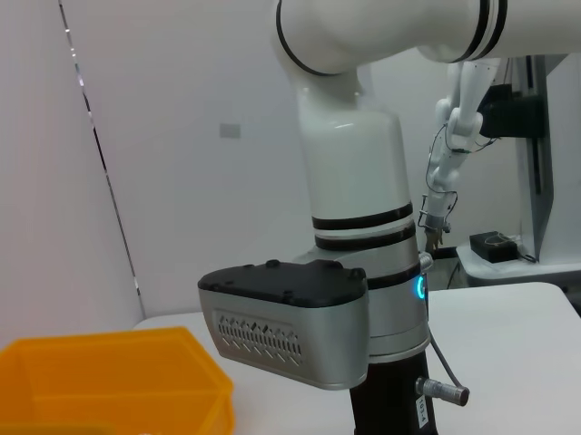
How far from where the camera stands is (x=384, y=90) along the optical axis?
243.3cm

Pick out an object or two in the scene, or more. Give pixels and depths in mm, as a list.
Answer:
- trash can (109, 381): 528 mm

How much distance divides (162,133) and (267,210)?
186 mm

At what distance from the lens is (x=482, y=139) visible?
1.956 m

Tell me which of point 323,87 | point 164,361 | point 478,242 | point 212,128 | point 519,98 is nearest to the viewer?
point 323,87

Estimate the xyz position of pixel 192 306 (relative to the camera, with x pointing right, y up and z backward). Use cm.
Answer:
(-14.3, -13.6, -86.1)

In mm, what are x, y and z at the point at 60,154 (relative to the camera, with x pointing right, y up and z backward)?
(-292, 86, -728)

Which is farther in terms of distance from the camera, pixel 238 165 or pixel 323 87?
pixel 238 165

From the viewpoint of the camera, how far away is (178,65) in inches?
29.98

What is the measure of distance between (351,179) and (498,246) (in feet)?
6.068

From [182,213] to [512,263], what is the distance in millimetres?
1528

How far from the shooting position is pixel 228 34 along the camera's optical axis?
2.428 feet

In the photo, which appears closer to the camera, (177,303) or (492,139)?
(177,303)

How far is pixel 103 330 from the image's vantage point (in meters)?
0.774

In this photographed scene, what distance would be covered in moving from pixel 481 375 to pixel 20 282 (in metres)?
0.507

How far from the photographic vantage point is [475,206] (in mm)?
2566

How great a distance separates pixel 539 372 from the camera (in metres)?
0.542

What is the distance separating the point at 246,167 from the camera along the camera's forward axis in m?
0.789
